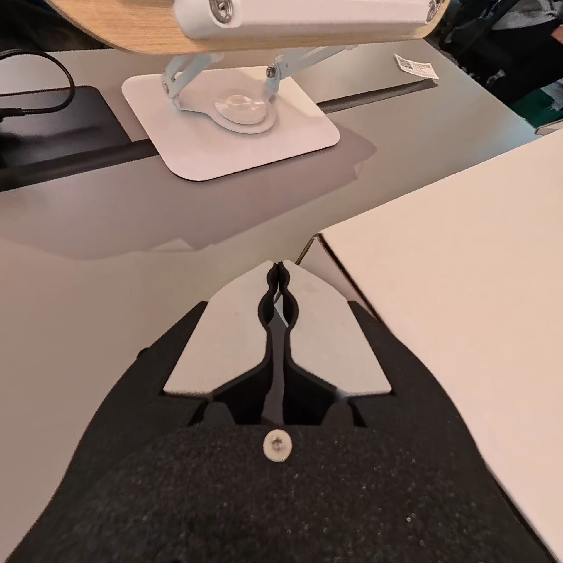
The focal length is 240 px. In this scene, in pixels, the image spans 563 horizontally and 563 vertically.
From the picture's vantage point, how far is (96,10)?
10.2 cm

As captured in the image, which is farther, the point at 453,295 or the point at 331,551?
the point at 453,295

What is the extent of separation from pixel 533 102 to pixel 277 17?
2.562 meters

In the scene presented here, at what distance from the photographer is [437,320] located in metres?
0.105

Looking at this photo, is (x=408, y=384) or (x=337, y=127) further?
(x=337, y=127)

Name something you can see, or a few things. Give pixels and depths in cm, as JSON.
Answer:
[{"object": "paper slip", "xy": [415, 66], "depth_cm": 46.6}]

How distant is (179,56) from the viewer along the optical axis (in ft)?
0.659

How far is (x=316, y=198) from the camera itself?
0.263 m

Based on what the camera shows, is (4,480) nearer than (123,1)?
No

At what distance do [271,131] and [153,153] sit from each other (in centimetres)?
13.8

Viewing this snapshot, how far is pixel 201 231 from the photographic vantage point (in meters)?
0.214

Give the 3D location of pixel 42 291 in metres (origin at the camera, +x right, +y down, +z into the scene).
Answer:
(-0.169, 0.007, 0.167)

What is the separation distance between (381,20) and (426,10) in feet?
0.185

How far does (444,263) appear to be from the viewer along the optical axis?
0.390 ft

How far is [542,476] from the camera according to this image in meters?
0.084

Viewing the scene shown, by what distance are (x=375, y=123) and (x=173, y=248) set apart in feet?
1.136

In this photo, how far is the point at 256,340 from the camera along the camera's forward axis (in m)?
0.078

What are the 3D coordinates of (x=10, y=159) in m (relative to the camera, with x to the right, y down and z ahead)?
(-0.230, -0.103, 0.200)
